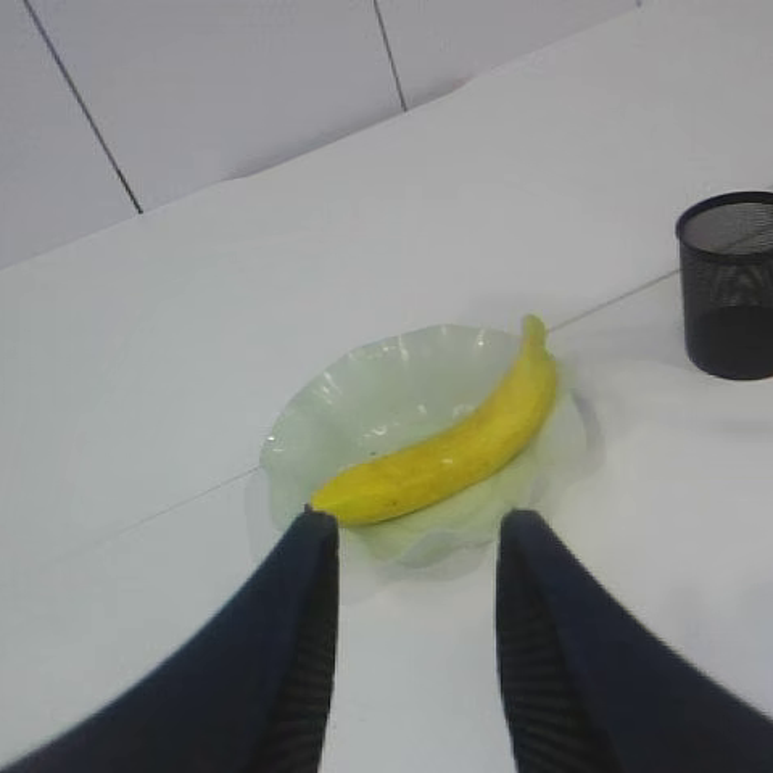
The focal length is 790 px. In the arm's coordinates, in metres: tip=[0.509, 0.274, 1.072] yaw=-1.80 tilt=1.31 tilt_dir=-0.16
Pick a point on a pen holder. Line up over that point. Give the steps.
Pen holder: at (744, 282)
Spot straight below the gripper: below the picture
Offset right in the picture ~ 0.168 m
Offset up in the picture ~ 0.360 m
Picture right, in the arm's axes = (cos(yaw), sin(yaw)) = (cos(-1.80), sin(-1.80)) = (-0.227, -0.974)
Picture up, in the arm's axes = (-sin(yaw), cos(yaw)) = (0.974, -0.227)
Move = offset right * picture right + offset up * picture up = 0.168 * (-0.227, -0.974) + 0.360 * (0.974, -0.227) = (0.313, -0.245) m
Target = tip + move = (0.509, 0.274) + (0.313, -0.245) = (0.822, 0.029) m
Length of the move = sqrt(0.313**2 + (-0.245)**2) = 0.397 m
Already lined up (within 0.02 m)? 0.397 >= 0.02, so no
